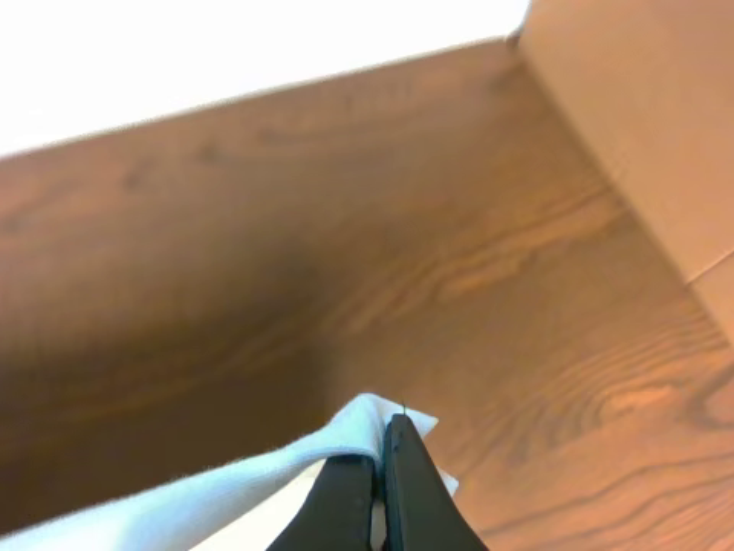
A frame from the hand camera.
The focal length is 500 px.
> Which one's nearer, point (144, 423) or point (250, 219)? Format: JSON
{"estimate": "point (144, 423)"}
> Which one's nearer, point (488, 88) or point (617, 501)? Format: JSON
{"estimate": "point (617, 501)"}
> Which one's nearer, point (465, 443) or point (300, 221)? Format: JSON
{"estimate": "point (465, 443)"}
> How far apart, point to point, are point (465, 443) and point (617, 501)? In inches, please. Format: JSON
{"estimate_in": 5.8}
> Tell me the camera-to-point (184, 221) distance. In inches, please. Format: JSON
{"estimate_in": 22.3}
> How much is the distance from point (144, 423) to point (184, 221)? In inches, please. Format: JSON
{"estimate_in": 8.7}
